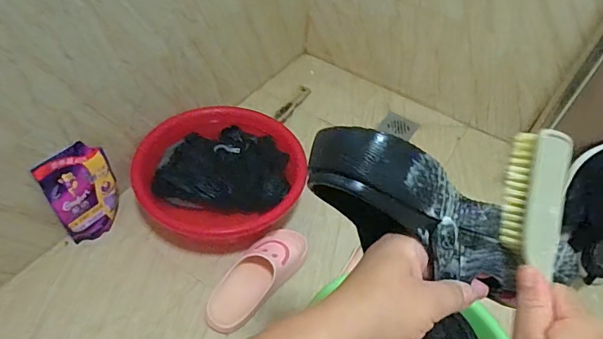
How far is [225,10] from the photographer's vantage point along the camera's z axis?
99.1 cm

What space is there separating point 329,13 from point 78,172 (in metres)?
0.82

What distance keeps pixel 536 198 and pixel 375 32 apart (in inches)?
38.72

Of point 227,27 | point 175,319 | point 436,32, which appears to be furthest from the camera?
point 436,32

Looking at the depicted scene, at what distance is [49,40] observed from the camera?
66.6cm

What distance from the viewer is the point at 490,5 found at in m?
1.02

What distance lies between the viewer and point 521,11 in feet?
3.27

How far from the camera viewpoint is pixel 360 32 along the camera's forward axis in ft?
4.11

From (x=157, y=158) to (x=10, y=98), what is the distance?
0.31 metres

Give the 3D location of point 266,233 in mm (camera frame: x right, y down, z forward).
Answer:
(-74, 136, 920)

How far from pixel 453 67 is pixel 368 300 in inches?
40.50

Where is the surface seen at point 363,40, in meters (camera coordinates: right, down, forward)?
(0.183, -0.378, 1.265)

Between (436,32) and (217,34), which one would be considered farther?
(436,32)

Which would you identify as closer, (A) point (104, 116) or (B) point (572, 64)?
(A) point (104, 116)

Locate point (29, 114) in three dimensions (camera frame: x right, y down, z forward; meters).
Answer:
(-0.452, -0.091, 0.715)

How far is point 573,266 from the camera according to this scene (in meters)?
0.36

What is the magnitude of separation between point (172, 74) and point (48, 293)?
498 mm

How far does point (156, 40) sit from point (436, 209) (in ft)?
2.35

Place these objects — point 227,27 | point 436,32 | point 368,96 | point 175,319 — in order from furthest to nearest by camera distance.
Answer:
point 368,96 → point 436,32 → point 227,27 → point 175,319

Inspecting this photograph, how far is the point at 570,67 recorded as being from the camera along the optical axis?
1.02 metres

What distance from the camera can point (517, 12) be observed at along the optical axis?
3.288 feet

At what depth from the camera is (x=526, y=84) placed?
1.08 m

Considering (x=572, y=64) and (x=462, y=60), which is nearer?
(x=572, y=64)
